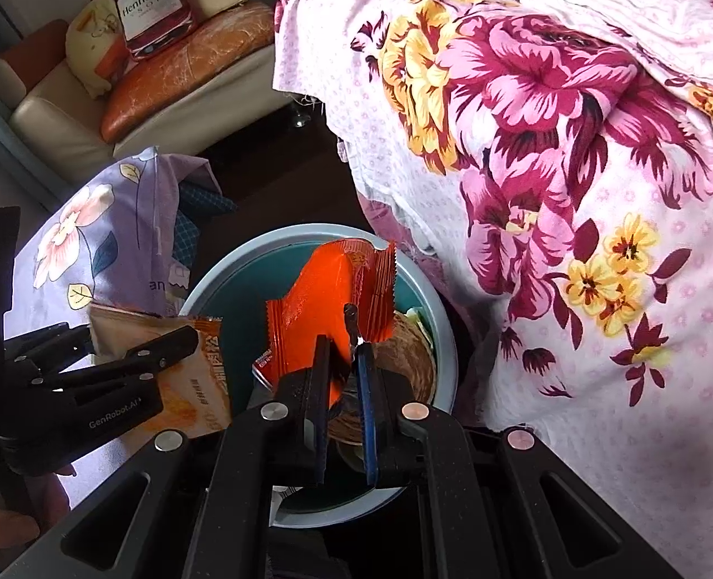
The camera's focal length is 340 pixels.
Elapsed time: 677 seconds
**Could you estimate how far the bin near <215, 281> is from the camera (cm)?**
28.7 centimetres

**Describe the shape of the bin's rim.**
The rim is round, like a ring.

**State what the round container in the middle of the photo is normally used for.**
Holding rubbish

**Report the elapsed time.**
677 seconds

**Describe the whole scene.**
A black gripper holds a shiny orange-red packet over a round bin that already has some items in it. Pink fabric with large flowers hangs on the right, and lavender floral fabric and another gripper holding a packet are on the left. A leather seat with some items on it is in the background.

